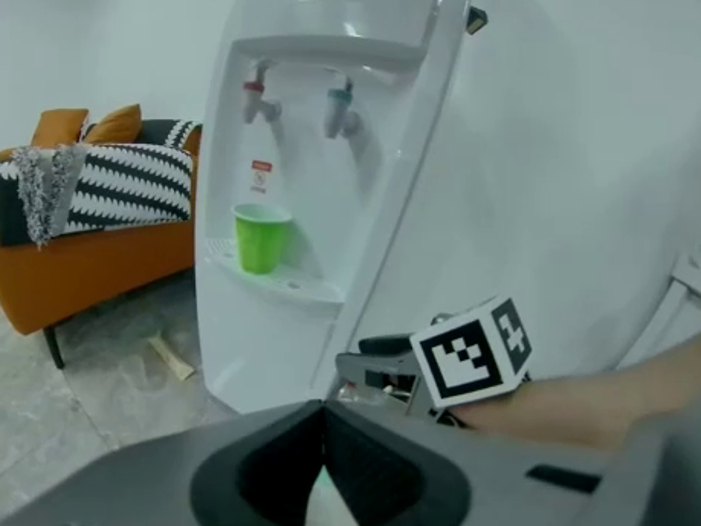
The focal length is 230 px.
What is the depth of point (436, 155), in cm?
42.3
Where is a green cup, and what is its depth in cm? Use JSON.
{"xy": [263, 237], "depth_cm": 26.1}
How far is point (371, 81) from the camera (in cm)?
20.2
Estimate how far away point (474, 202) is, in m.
0.429
